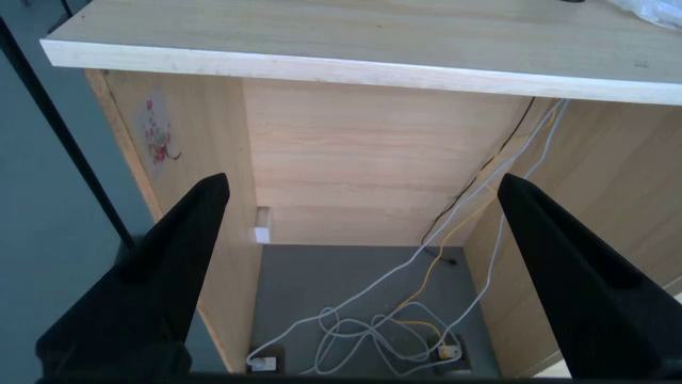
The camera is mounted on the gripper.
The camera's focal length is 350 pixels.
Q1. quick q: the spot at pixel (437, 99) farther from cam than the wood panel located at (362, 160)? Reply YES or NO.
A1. NO.

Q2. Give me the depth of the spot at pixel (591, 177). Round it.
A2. 81 centimetres.

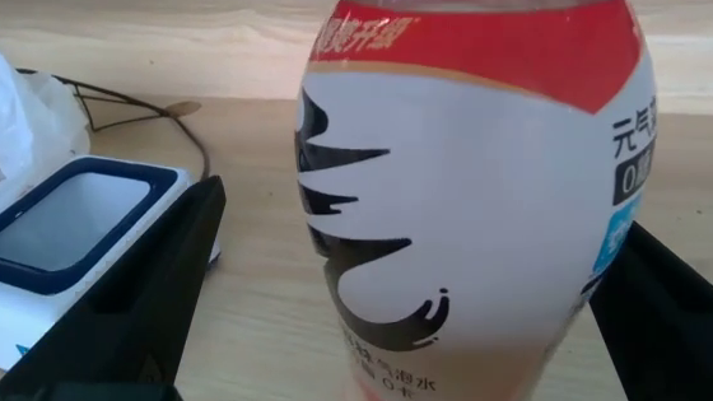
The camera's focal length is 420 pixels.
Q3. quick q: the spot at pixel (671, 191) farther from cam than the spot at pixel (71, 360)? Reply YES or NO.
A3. YES.

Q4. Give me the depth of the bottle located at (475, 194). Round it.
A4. 6 centimetres.

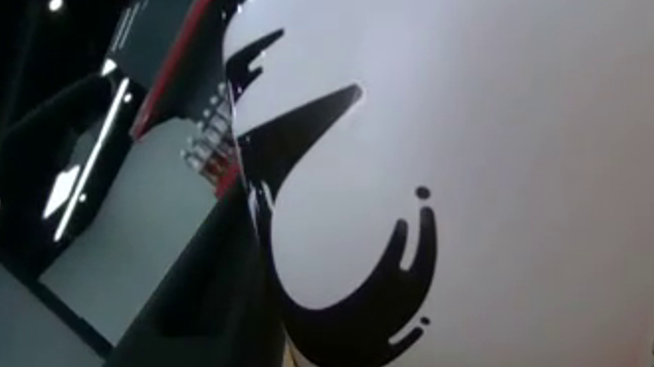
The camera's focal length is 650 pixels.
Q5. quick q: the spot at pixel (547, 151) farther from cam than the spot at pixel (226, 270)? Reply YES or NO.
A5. NO.

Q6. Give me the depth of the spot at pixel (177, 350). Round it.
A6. 8 centimetres.

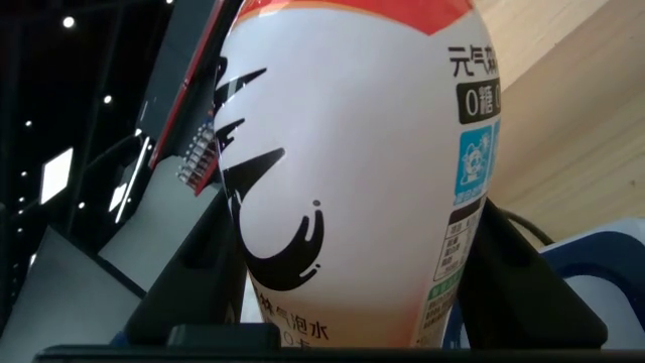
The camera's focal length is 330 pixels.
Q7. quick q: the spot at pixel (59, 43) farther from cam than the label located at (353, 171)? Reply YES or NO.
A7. YES.

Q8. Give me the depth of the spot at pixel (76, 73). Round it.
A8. 283 centimetres.

